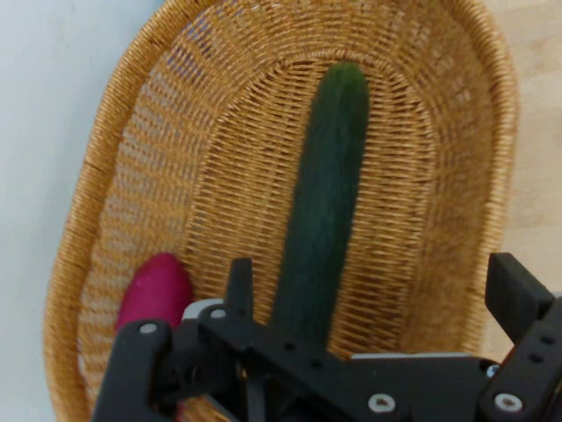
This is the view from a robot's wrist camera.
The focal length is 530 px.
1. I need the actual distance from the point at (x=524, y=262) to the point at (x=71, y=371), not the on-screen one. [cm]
Straight line: 29.0 centimetres.
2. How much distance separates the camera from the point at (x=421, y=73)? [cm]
35.0 centimetres, roughly.
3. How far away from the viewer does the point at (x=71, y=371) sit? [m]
About 0.348 metres.
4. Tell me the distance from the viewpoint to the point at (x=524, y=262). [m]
Roughly 0.315 metres from the viewpoint.
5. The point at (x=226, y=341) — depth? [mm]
Its depth is about 122 millimetres.
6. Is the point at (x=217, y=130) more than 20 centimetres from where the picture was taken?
yes
